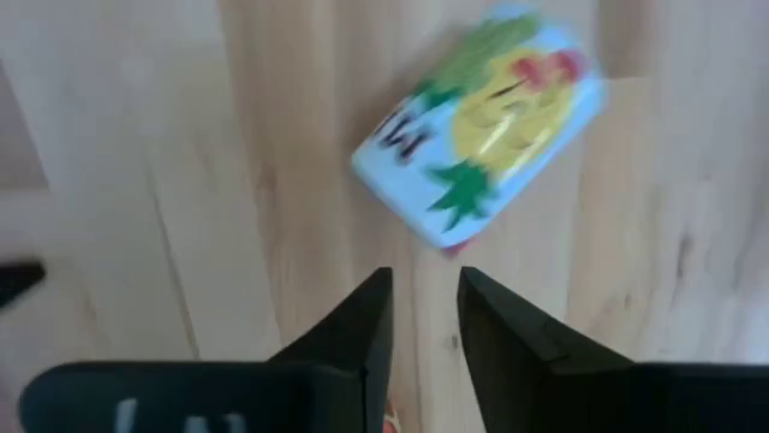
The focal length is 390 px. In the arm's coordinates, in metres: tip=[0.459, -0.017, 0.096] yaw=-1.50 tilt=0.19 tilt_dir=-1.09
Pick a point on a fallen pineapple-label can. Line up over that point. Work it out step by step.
Fallen pineapple-label can: pixel (481, 116)
Going straight down, the gripper lands at: (379, 202)
Gap right in the image ≈ 0.029 m
Gap up in the image ≈ 0.044 m
Image right, in the arm's axes = (cos(yaw), sin(yaw)) = (cos(-1.50), sin(-1.50)) = (0.071, -0.997)
Image up, in the arm's axes = (-sin(yaw), cos(yaw)) = (0.997, 0.071)
Move = gap right × image right + gap up × image up = 0.029 × (0.071, -0.997) + 0.044 × (0.997, 0.071) = (0.046, -0.026) m
New position = tip + move = (0.459, -0.017) + (0.046, -0.026) = (0.505, -0.043) m
Distance to move = √(0.046² + (-0.026)²) = 0.053 m
Lined up before moving (within 0.02 m)? 0.053 ≥ 0.02, so no
